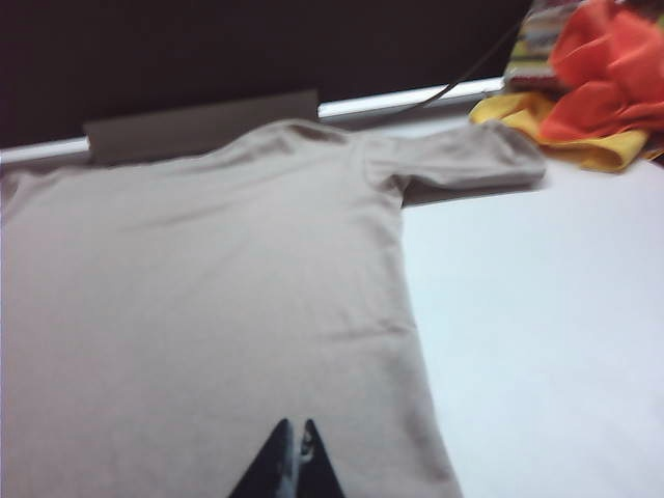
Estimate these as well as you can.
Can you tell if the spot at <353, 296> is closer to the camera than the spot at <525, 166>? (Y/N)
Y
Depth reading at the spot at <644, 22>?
about 56.4 centimetres
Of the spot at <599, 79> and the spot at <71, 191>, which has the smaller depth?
the spot at <599, 79>
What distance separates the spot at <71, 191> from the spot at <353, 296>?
about 49.4 centimetres
